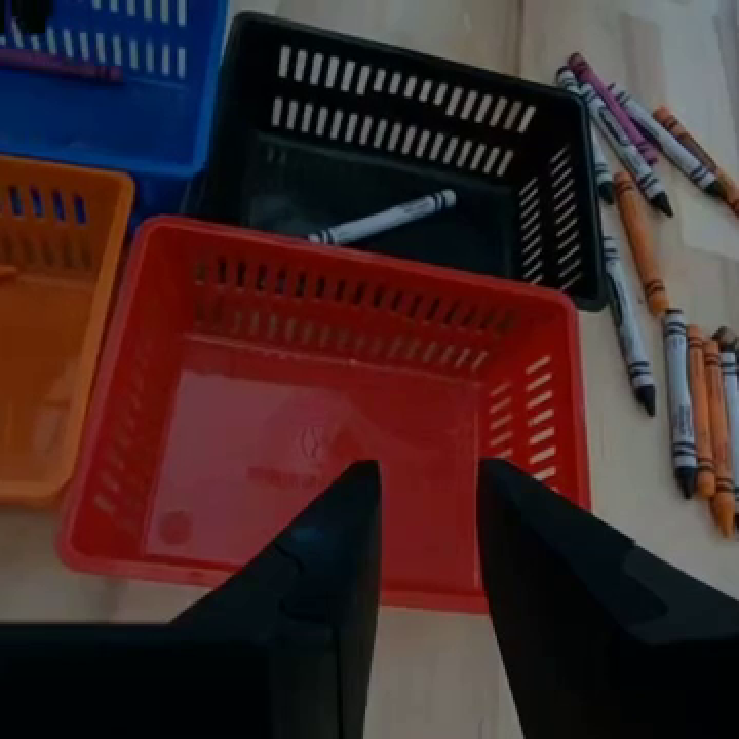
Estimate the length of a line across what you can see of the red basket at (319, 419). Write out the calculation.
Real span ≈ 15.0 cm
Opposite edges: (94, 388), (588, 474)
Span in pixels = √((588 − 94)² + (474 − 388)²) = 501 px
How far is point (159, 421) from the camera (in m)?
0.237
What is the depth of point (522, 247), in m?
0.308
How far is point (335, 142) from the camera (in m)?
0.312
